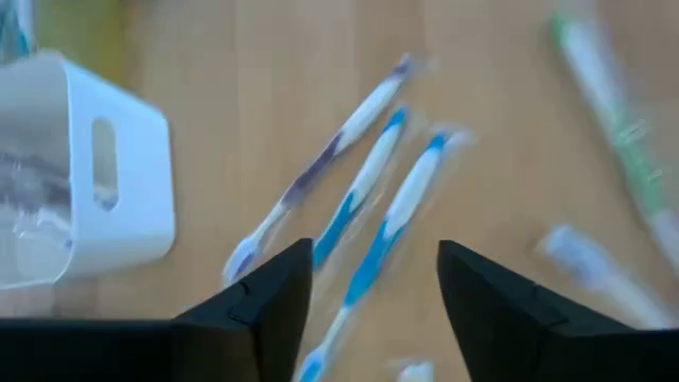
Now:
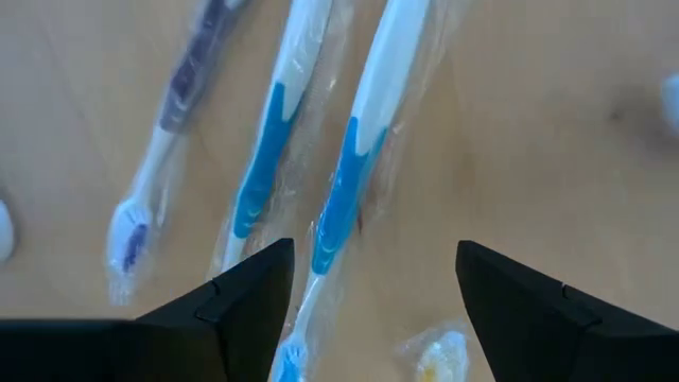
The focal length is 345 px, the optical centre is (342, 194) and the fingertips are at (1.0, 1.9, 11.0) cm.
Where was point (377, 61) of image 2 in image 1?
[405, 189]
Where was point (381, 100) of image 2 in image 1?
[403, 211]
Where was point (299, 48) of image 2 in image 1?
[368, 173]
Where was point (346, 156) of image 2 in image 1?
[377, 238]
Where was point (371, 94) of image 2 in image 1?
[399, 206]
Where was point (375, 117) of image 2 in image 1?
[398, 219]
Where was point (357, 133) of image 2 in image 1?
[386, 226]
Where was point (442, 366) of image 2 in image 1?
out of view
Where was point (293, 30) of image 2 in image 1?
[367, 165]
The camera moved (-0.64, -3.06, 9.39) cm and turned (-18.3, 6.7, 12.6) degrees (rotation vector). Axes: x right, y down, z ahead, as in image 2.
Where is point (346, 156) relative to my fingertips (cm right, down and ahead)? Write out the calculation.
In image 1: (377, 238)
Lens distortion: small
Without the rotation = (377, 238) rotated by (18.3, -6.7, -12.6) degrees = (333, 123)
Parallax in y = 123 − 156 = -33 px
Pixels from centre = 123 − 194 = -71 px
Depth = (focal length × move down − pixels from centre × move ahead) / parallax = (345 × (-3.06) − (-71) × 9.39) / (-33) = (-1055.7 − (-666.69)) / (-33) = -389.01 / (-33) = 11.8 cm
Right of the camera = (x − centre x) × depth / focal length = (346 − 342) × 11.8 / 345 = 0.1 cm
Down from the camera = (y − centre y) × depth / focal length = (156 − 194) × 11.8 / 345 = -1.3 cm
From the fingertips = (right, down, depth) − fingertips = (0.1, -1.3, 11.8) − (1.0, 1.9, 11.0) = (-0.9, -3.2, 0.8) cm
Would the fingertips close on that exact spot? no
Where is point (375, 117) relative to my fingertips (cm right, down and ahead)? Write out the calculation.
In image 1: (398, 219)
Lens distortion: small
Without the rotation = (398, 219) rotated by (18.3, -6.7, -12.6) degrees = (350, 99)
Parallax in x = 350 − 375 = -25 px
Pixels from centre = 350 − 342 = 8 px
Depth = (focal length × move right − pixels from centre × move ahead) / parallax = (345 × (-0.64) − 8 × 9.39) / (-25) = (-220.8 − 75.12) / (-25) = -295.92 / (-25) = 11.8 cm
Right of the camera = (x − centre x) × depth / focal length = (375 − 342) × 11.8 / 345 = 1.1 cm
Down from the camera = (y − centre y) × depth / focal length = (117 − 194) × 11.8 / 345 = -2.6 cm
From the fingertips = (right, down, depth) − fingertips = (1.1, -2.6, 11.8) − (1.0, 1.9, 11.0) = (0.1, -4.5, 0.8) cm
Would the fingertips close on that exact spot? no
